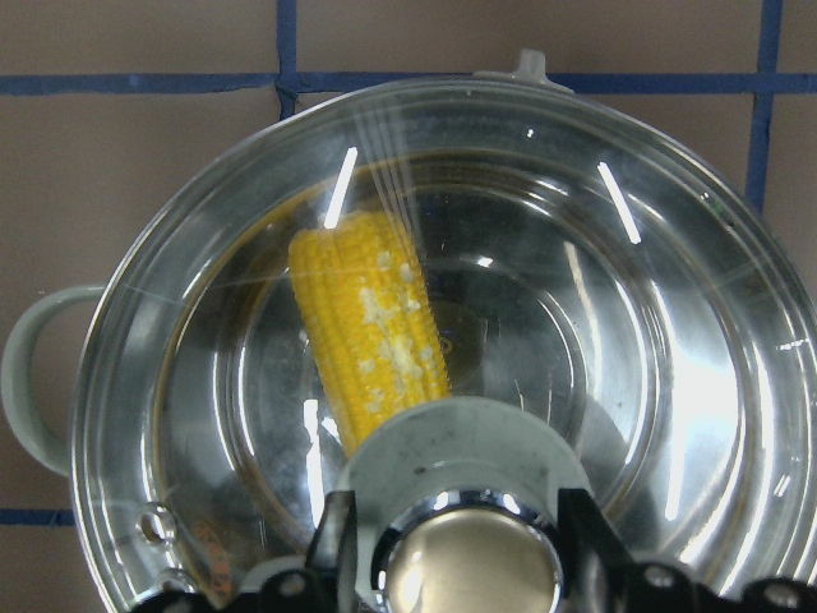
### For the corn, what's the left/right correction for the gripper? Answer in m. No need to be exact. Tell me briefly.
About 0.03 meters to the left, I think.

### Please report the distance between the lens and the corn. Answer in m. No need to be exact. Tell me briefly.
It's roughly 0.22 meters from the lens.

